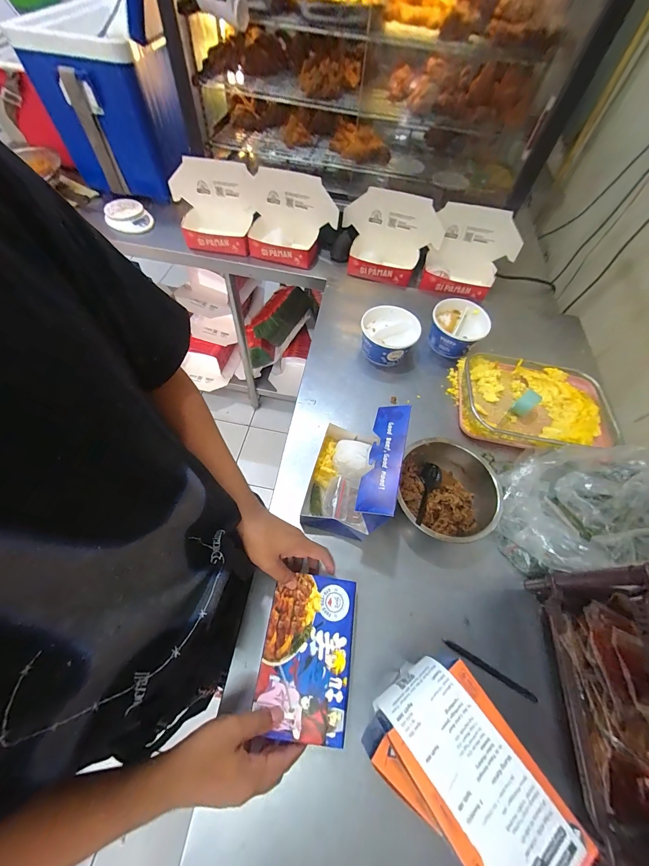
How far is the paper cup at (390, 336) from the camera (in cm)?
69.7
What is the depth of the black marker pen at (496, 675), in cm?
44.1
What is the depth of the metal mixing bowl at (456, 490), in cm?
51.6
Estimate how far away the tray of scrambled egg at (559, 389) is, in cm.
64.3
